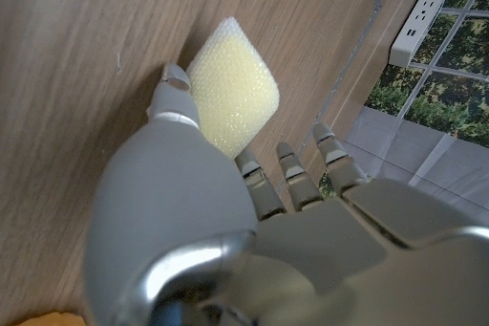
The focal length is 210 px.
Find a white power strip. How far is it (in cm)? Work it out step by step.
Location: (425, 11)
Endpoints: (407, 19), (427, 31)
Span in the image = √((427 - 407)² + (31 - 19)²) = 23 px
Physical span ≈ 5.0 cm
Depth = focal length × physical span / span in the image = 210 × 5.0 / 23 = 45.7 cm
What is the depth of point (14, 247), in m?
0.119
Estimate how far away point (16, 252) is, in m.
0.121
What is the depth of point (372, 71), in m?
0.501
